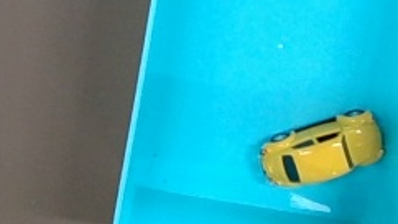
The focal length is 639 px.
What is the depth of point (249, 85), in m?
0.575
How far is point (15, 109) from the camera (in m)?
0.586
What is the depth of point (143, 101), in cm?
58.1
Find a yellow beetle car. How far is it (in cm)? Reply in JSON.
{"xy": [323, 149], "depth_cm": 53.9}
